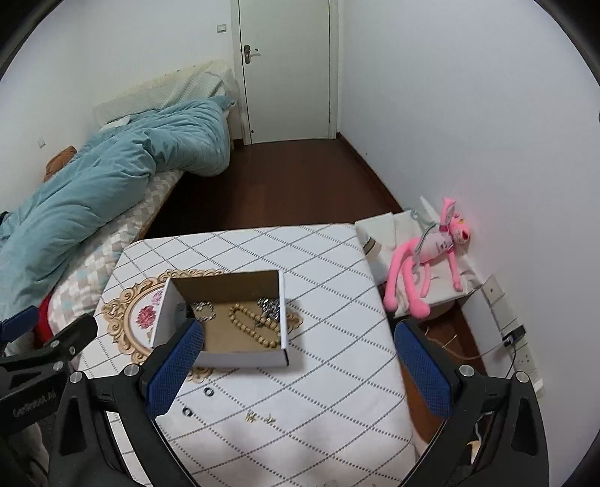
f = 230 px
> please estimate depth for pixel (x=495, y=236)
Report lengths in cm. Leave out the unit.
52.3
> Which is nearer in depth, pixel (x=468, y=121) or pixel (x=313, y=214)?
pixel (x=468, y=121)
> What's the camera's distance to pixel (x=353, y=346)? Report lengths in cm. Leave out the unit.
31.7
